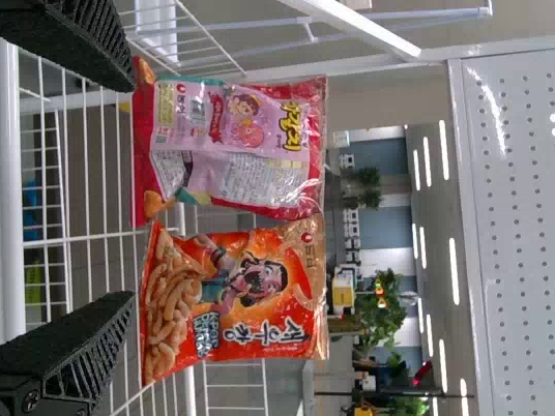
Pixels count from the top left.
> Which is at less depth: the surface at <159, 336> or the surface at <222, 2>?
Between the surface at <222, 2> and the surface at <159, 336>, the nearer to the camera turns out to be the surface at <159, 336>.
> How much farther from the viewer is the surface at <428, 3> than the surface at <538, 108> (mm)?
The depth of the surface at <428, 3> exceeds that of the surface at <538, 108> by 962 mm.
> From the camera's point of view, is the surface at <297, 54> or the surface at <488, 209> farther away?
Comparing the surface at <488, 209> with the surface at <297, 54>, the object at greater depth is the surface at <297, 54>.
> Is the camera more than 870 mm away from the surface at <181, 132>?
No.
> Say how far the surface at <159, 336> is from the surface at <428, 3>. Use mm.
A straight line from the surface at <159, 336> to the surface at <428, 3> would be 1457 mm long.
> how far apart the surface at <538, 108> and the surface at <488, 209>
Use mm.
The vector from the surface at <538, 108> to the surface at <488, 209> has a length of 126 mm.
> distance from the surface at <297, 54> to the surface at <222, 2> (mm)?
The 3D distance between the surface at <297, 54> and the surface at <222, 2> comes to 398 mm.
